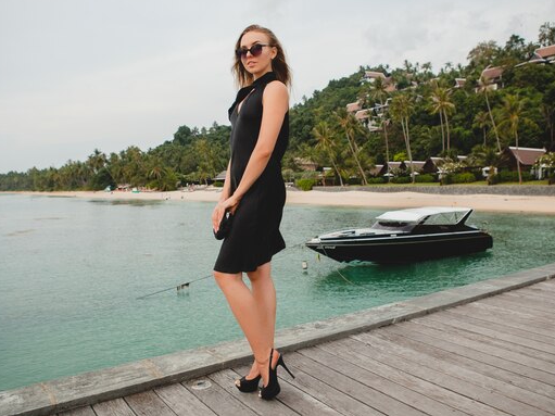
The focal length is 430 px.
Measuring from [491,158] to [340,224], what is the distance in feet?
93.4

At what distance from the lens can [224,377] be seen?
292 cm

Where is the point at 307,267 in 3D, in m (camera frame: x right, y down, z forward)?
(1.16, 2.28, 16.30)

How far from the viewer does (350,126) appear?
62.9m

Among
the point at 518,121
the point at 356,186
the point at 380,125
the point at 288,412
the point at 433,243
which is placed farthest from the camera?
the point at 380,125

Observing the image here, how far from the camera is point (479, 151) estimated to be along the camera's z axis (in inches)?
2014

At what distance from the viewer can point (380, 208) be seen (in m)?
41.4

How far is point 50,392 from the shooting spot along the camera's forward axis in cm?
263

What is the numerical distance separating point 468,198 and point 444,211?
29.9 metres

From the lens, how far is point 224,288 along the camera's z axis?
259cm

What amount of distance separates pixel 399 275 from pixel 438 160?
47.3 meters

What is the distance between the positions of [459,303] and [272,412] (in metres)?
2.91

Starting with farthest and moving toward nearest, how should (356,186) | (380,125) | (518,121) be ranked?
1. (380,125)
2. (356,186)
3. (518,121)

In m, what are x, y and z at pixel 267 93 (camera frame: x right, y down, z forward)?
(-0.06, -0.68, 2.53)

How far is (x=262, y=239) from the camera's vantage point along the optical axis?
261 centimetres

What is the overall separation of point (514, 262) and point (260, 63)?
16040 millimetres

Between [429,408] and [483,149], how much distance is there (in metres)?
53.5

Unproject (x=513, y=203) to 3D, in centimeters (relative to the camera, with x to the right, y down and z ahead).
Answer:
(2025, -38, 3656)

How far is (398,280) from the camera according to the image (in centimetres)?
1365

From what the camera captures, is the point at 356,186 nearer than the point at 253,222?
No

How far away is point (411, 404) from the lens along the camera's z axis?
2.54 meters

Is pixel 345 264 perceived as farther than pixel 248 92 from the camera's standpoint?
Yes
